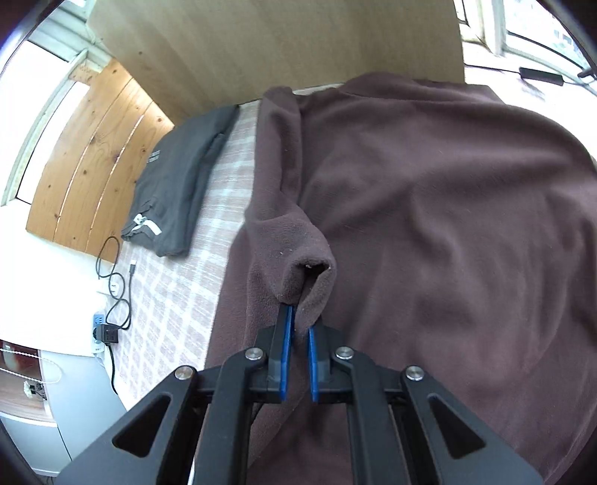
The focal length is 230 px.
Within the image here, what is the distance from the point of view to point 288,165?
19.3 centimetres

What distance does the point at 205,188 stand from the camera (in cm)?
29.9

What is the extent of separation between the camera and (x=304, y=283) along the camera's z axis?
0.393 ft

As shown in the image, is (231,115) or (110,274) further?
(110,274)

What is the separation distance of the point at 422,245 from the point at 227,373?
0.480ft

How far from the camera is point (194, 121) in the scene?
353 millimetres

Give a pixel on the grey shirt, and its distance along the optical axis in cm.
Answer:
(175, 187), 31.3 cm

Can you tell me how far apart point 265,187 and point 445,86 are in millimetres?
217

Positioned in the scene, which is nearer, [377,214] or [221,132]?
[377,214]

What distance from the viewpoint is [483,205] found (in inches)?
5.33

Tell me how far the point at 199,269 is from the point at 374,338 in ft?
0.708

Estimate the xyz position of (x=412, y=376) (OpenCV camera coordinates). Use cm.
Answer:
(4.0, 4.4, 6.4)

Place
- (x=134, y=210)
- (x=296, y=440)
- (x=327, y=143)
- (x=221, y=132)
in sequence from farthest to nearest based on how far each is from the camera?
(x=134, y=210)
(x=221, y=132)
(x=327, y=143)
(x=296, y=440)

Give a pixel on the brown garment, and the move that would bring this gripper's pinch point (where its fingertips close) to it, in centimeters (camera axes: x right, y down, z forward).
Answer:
(448, 224), offset (11.1, -5.5, 1.4)

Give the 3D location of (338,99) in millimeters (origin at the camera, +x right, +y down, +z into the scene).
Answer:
(46, -165, 213)

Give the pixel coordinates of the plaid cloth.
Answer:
(179, 291)

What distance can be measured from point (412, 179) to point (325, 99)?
139 mm

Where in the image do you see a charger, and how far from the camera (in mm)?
(106,332), 338 mm

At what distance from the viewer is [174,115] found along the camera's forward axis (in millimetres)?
364

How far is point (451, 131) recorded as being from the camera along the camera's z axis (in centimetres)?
15.8

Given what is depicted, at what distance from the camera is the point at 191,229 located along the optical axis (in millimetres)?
280
